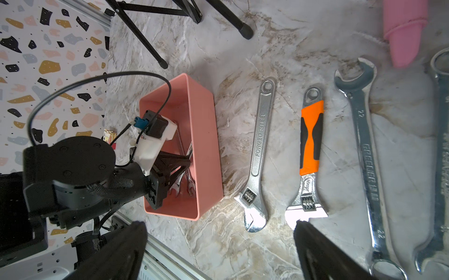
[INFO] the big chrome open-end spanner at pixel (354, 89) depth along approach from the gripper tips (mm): 151
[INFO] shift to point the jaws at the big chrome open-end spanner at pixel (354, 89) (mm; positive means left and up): -174, 51
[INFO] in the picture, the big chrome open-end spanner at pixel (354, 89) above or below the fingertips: above
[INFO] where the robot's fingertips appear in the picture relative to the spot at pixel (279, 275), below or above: above
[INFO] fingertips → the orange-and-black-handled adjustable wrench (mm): 185
